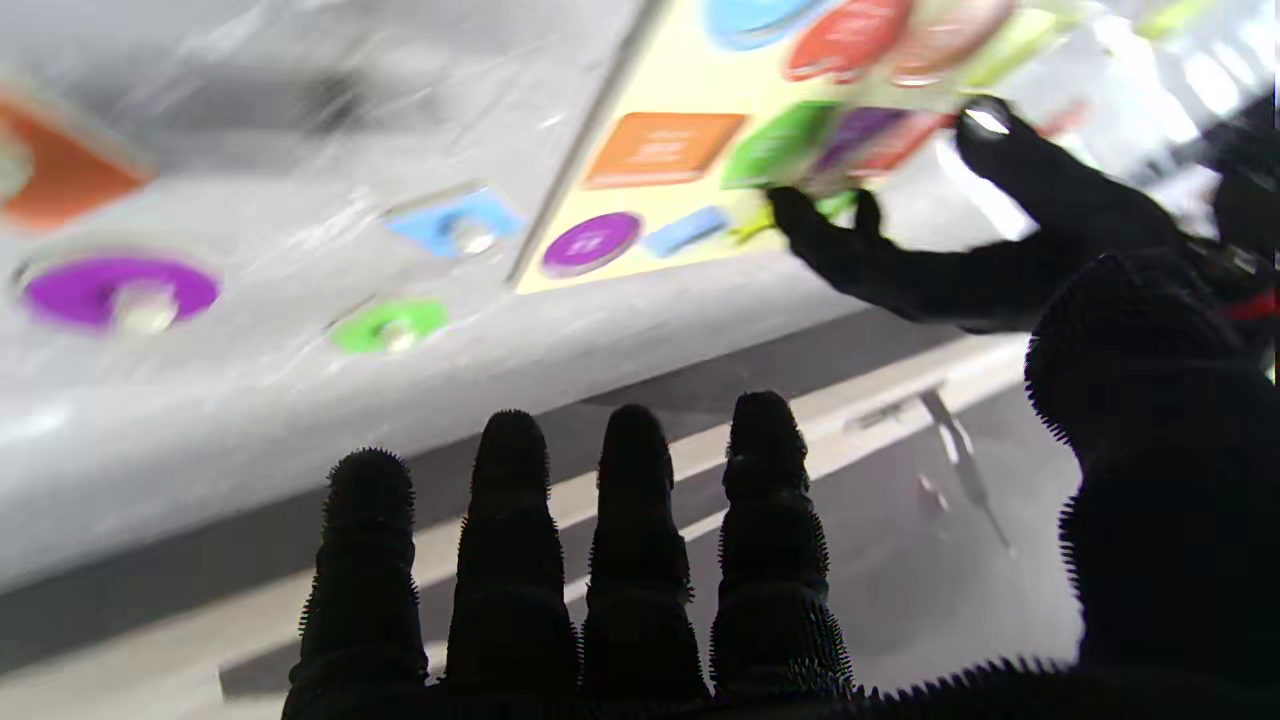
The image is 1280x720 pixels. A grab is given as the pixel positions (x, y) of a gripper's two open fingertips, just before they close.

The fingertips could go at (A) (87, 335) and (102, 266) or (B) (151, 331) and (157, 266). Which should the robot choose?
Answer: B

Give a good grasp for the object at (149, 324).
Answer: [[139, 260], [142, 336]]

